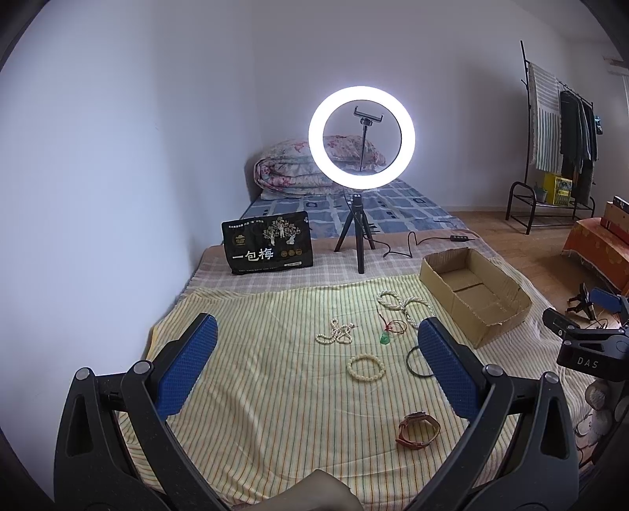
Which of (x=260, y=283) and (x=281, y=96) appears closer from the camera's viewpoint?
(x=260, y=283)

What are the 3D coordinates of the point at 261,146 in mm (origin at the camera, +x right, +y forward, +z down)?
(-399, 1662, -752)

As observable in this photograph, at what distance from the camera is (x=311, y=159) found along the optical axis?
1.252 meters

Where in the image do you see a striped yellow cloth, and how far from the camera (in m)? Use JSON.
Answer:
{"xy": [255, 393], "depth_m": 0.328}

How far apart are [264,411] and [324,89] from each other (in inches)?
71.89

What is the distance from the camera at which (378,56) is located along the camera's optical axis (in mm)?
1338

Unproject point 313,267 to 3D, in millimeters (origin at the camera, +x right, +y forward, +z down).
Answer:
(-5, 660, 53)

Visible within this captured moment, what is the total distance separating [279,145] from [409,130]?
95.2 centimetres

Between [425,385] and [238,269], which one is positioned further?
[238,269]

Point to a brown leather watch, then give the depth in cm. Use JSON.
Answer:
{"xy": [418, 429], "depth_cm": 24.8}

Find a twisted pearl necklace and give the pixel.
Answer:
(401,304)

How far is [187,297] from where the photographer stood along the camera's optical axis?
20.73 inches

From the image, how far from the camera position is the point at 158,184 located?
49.8cm

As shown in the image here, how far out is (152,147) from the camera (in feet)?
1.502

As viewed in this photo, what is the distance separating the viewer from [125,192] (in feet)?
1.234

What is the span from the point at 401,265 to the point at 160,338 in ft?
2.042

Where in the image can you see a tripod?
(361,135)

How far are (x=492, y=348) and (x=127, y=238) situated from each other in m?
0.751

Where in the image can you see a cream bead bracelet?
[366, 367]

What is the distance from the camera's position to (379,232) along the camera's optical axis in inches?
34.32

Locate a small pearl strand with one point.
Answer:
(336, 333)

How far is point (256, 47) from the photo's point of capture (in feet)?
4.272

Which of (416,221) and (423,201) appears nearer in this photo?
(416,221)
